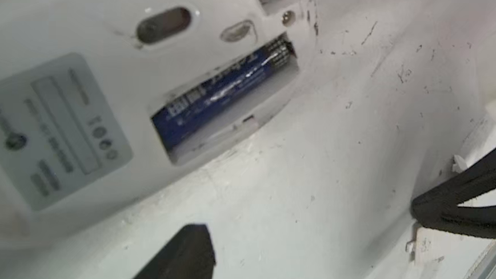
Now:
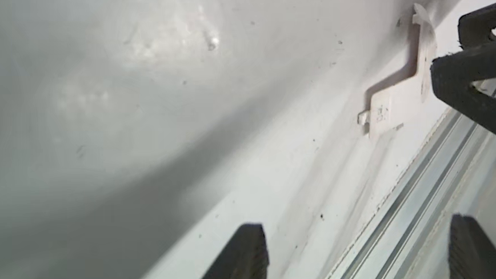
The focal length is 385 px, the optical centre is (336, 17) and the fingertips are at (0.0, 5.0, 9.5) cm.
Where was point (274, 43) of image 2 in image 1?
[349, 194]
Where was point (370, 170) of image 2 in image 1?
out of view
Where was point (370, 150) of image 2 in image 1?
[417, 278]
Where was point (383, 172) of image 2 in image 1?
out of view
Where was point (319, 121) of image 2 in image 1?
[378, 252]
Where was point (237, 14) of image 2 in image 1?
[328, 176]
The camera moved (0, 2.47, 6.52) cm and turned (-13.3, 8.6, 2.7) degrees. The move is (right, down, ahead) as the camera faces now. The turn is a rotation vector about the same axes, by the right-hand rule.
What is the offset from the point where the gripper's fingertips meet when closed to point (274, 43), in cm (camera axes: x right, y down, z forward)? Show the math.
Same point in image 1: (349, 194)
Lens distortion: small, but non-square pixels can throw off triangulation
Estimated depth: about 11.3 cm
Right of the camera = (x - centre x) * depth / focal length = (274 - 336) * 11.3 / 385 = -1.8 cm
Down from the camera = (y - centre y) * depth / focal length = (43 - 17) * 11.3 / 385 = 0.8 cm
From the fingertips = (right, down, depth) - fingertips = (-1.8, 0.8, 11.3) - (0.0, 5.0, 9.5) = (-1.8, -4.2, 1.8) cm
Would closing now pinch that exact spot? no
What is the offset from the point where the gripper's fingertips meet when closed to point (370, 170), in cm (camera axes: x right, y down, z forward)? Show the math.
Same point in image 1: out of view, so can't triangulate
Estimated depth: about 17.9 cm
Right of the camera: about 1.5 cm
Down from the camera: about 6.7 cm
From the fingertips = (right, down, depth) - fingertips = (1.5, 6.7, 17.9) - (0.0, 5.0, 9.5) = (1.5, 1.7, 8.4) cm
Would closing now pinch that exact spot? no
